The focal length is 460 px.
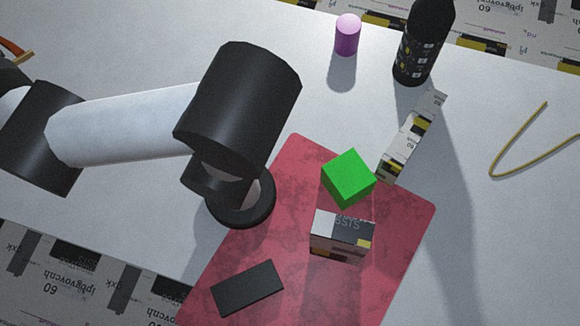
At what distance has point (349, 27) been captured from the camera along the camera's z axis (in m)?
0.90

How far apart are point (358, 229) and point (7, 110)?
0.48 m

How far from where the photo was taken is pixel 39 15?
104.0 cm

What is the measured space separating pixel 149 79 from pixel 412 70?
542mm

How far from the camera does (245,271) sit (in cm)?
79.5

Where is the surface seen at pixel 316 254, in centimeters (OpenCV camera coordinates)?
(4.7, 16.3, 81.4)

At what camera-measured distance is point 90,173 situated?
900mm

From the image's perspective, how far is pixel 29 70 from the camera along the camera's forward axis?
0.99m

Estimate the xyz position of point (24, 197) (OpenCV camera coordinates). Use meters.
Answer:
(-0.516, 0.067, 0.888)

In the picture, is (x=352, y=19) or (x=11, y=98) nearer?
(x=11, y=98)

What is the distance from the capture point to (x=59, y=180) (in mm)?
534

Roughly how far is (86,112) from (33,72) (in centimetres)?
59.7

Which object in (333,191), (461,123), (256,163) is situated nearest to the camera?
(256,163)

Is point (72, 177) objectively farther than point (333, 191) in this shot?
No

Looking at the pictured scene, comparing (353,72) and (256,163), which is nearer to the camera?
(256,163)

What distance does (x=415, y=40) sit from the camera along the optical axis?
80.3 centimetres

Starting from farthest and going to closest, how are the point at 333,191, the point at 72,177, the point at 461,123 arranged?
the point at 461,123
the point at 333,191
the point at 72,177

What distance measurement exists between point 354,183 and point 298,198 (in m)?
0.12

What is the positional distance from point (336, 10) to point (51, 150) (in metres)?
1.61

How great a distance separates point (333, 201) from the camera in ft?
2.82

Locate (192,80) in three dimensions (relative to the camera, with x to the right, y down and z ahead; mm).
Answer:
(-205, -174, 965)

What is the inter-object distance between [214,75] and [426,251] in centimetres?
54.5

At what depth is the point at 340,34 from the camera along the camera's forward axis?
2.974 ft
